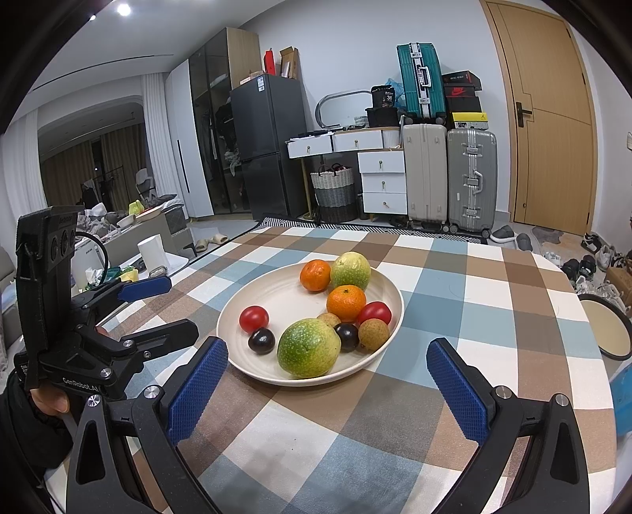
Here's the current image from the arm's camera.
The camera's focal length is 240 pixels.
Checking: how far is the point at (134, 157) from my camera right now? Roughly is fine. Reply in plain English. From the viewpoint of this photo, the point at (134, 157) is 3.1 m away.
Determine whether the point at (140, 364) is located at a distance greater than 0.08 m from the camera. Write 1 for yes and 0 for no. 1
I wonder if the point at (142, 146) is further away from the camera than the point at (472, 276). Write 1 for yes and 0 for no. 1
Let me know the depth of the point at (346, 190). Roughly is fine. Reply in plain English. By my estimate, the point at (346, 190) is 1.9 m from the camera.
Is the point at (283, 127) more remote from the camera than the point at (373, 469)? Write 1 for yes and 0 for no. 1
